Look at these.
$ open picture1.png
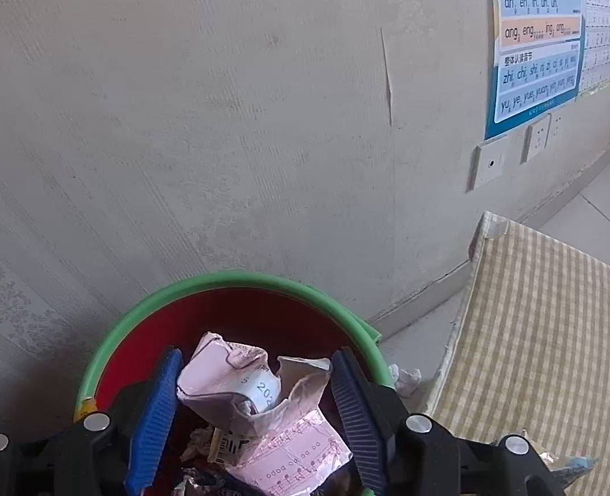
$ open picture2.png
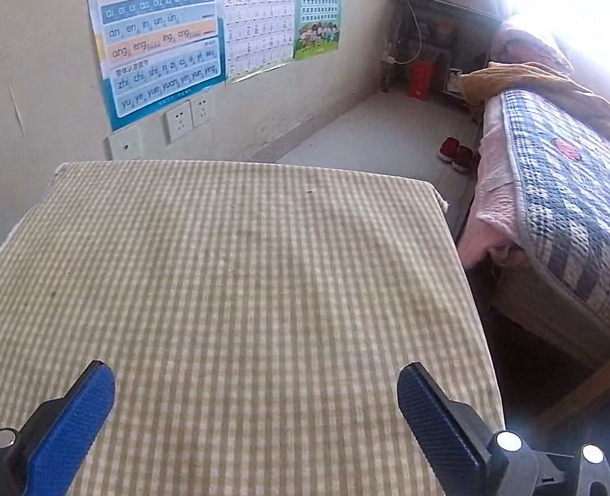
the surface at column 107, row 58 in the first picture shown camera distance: 20.6 centimeters.
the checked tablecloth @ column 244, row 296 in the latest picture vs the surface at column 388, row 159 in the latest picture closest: The checked tablecloth @ column 244, row 296 in the latest picture.
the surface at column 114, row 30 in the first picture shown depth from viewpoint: 19.5 centimeters.
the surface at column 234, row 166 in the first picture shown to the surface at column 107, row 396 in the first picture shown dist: 24.2 centimeters.
